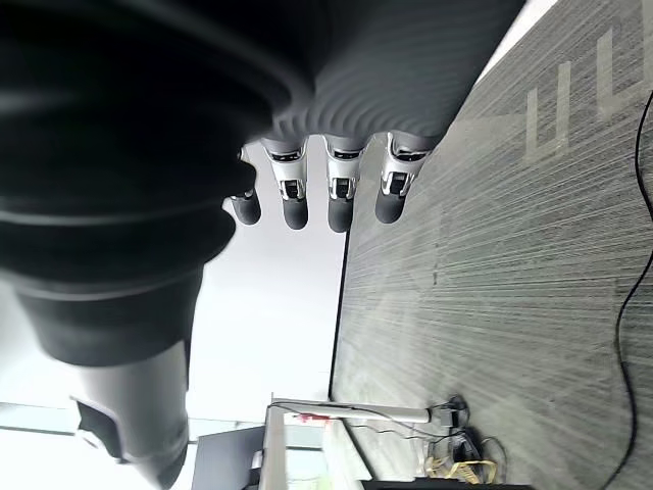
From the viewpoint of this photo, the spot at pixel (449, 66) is 0.07 m away.
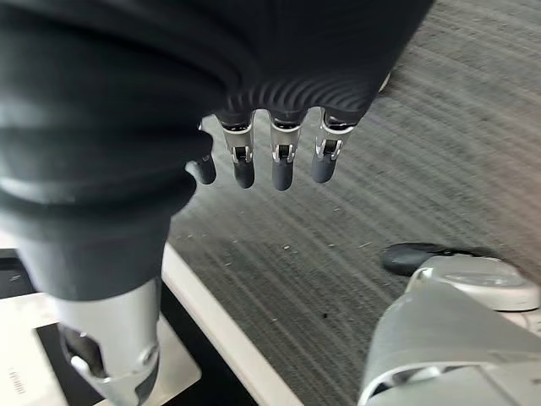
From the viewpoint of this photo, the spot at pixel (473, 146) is 0.55 m away.
